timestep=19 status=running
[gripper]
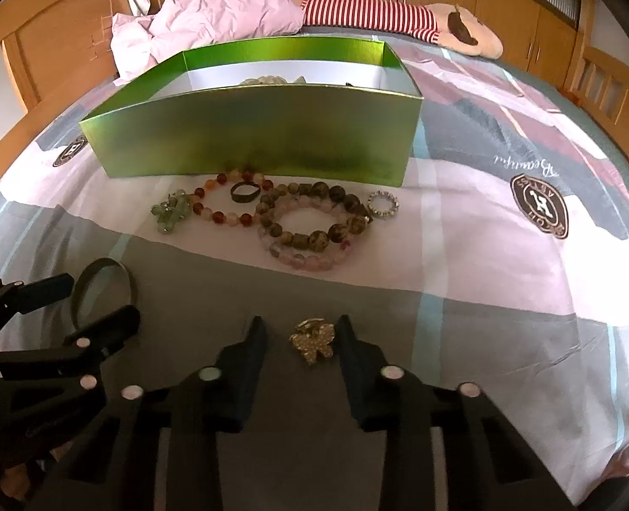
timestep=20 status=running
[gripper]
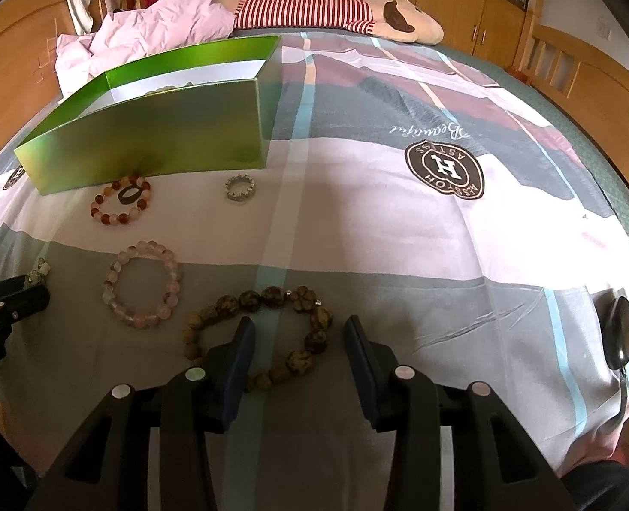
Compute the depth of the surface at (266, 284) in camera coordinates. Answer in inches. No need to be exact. Close to 5 inches.
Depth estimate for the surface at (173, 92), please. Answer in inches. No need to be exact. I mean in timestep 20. Close to 5 inches.
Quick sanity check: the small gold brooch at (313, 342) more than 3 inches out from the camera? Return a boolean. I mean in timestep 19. True
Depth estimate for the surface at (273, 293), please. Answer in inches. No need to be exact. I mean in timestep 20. Approximately 5 inches.
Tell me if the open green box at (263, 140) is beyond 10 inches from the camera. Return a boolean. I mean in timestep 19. False
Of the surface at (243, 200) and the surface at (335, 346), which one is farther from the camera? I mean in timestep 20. The surface at (243, 200) lies farther out.
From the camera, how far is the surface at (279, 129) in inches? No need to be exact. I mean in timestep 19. Approximately 6 inches.
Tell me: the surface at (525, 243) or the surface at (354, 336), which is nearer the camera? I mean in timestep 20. That's the surface at (354, 336).
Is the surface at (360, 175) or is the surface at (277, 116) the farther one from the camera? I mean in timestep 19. The surface at (360, 175), by depth.
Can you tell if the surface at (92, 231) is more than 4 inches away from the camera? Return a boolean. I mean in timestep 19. True
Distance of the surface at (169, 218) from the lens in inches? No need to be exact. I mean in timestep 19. Close to 6 inches.
